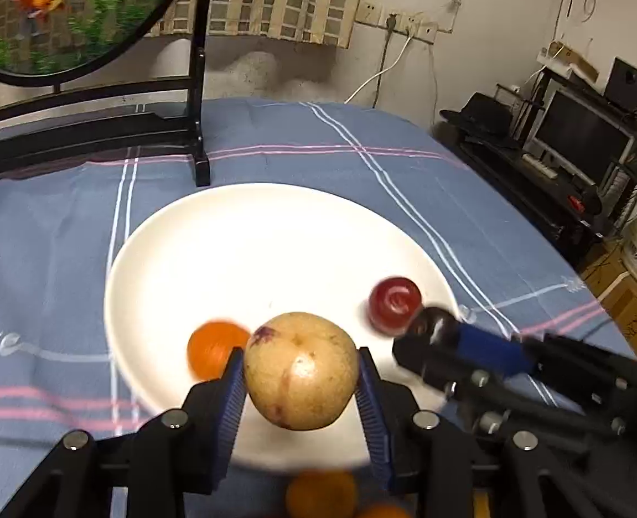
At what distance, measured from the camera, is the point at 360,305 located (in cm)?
26.8

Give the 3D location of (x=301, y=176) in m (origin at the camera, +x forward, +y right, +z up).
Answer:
(0.393, -0.019, 0.098)

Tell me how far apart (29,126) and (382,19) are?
107.6cm

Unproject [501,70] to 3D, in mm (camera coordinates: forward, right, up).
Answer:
(1192, 831, 846)

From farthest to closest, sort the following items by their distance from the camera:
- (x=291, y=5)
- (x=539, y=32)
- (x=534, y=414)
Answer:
(x=539, y=32)
(x=291, y=5)
(x=534, y=414)

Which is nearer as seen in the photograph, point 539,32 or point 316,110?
point 316,110

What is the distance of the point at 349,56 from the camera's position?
1000 millimetres

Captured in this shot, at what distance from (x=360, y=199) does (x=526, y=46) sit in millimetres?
1488

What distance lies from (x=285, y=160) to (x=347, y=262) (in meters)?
0.184

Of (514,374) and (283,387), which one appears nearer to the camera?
(283,387)

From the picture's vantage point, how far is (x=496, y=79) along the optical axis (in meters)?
1.223

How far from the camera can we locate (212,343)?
0.566ft

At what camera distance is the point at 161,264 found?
9.52 inches

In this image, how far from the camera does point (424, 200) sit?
408 millimetres

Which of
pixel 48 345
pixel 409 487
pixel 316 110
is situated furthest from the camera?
pixel 316 110

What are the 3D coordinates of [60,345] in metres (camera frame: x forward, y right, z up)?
(0.184, -0.182, -0.060)

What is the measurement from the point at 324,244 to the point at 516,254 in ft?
0.825

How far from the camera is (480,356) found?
152 mm

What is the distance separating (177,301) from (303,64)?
39.41 inches

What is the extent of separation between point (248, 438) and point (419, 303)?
0.148 meters

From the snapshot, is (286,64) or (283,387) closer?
(283,387)

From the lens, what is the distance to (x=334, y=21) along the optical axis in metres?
0.800

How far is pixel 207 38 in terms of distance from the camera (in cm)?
82.2
